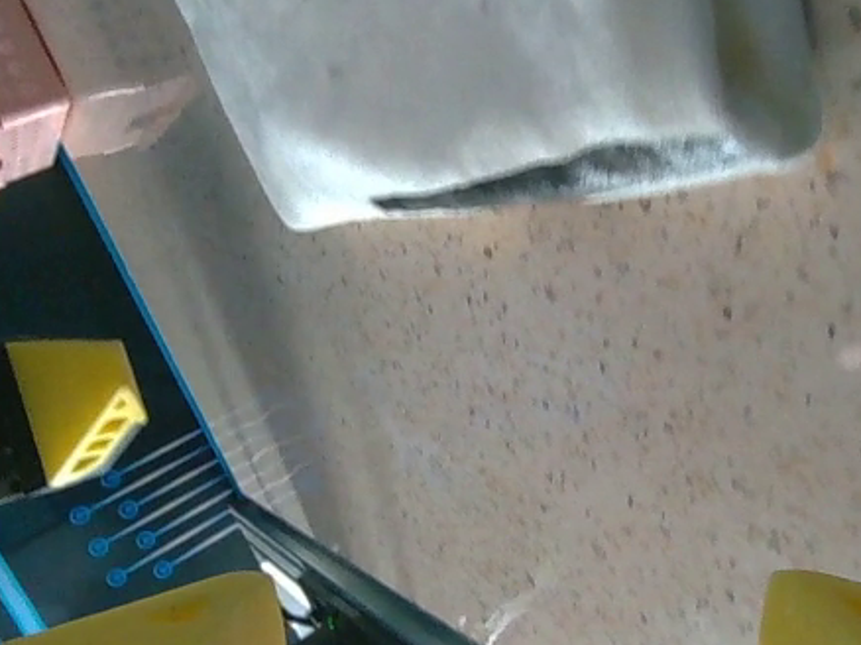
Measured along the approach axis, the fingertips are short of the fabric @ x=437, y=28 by 8.0 centimeters.
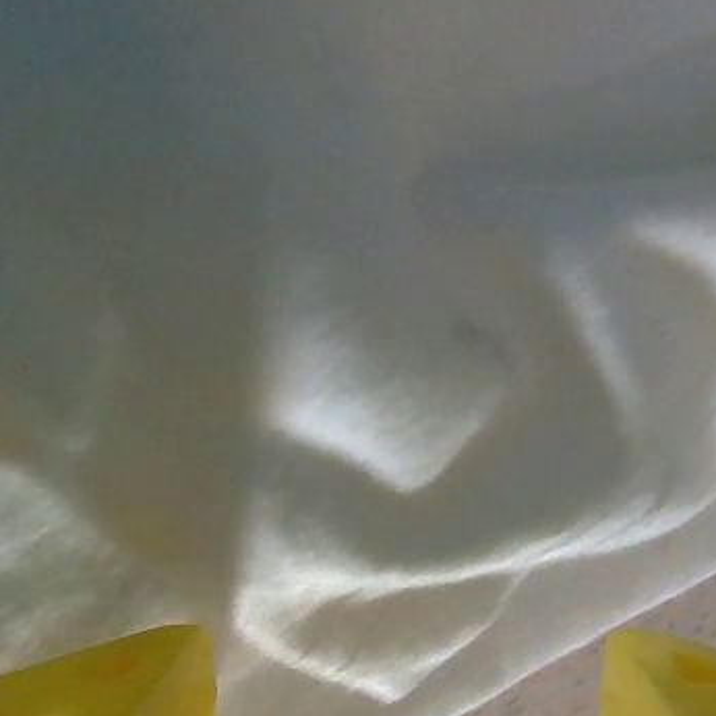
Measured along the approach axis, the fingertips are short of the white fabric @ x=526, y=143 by 2.3 centimeters.
